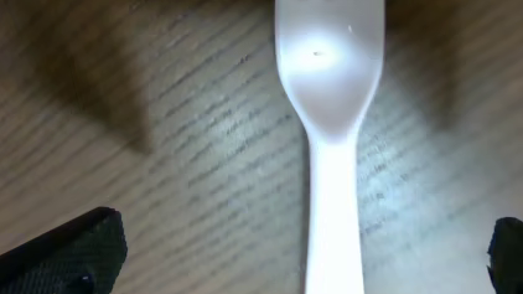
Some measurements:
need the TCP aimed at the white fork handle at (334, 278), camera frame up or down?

down

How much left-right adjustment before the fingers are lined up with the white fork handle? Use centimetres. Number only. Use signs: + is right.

1.0

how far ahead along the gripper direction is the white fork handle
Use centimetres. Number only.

2.1

